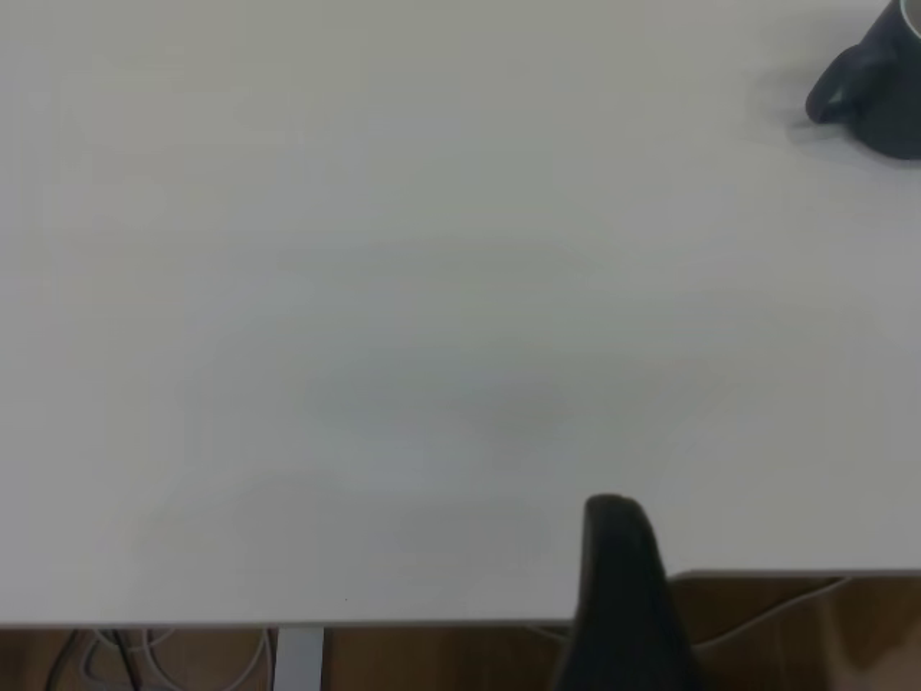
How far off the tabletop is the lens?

approximately 472 mm

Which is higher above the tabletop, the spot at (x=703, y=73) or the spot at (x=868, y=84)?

the spot at (x=868, y=84)

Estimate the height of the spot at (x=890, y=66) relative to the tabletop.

approximately 67 mm

